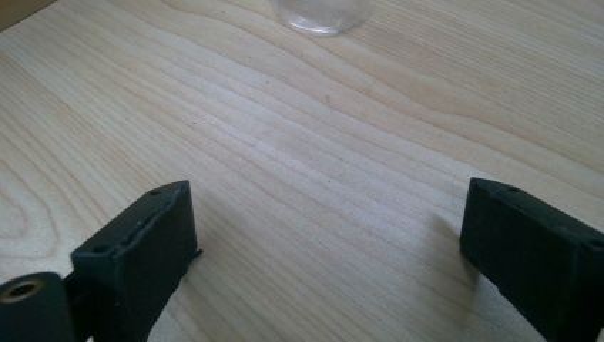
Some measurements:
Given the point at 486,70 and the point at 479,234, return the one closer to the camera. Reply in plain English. Of the point at 486,70 and the point at 479,234, nearest the camera position is the point at 479,234.
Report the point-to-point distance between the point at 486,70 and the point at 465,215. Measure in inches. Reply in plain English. distance from the point at 486,70 to the point at 465,215 is roughly 3.3 inches
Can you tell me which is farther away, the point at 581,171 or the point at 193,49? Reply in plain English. Of the point at 581,171 and the point at 193,49, the one sitting further away is the point at 193,49.
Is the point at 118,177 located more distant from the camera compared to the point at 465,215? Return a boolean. True
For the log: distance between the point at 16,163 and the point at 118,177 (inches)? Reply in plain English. A straight line from the point at 16,163 to the point at 118,177 would be 1.6 inches long.
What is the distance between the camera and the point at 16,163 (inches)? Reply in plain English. Along the camera's viewing axis, the point at 16,163 is 4.5 inches out.
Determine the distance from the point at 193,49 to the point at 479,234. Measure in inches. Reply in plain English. The distance from the point at 193,49 to the point at 479,234 is 5.3 inches.
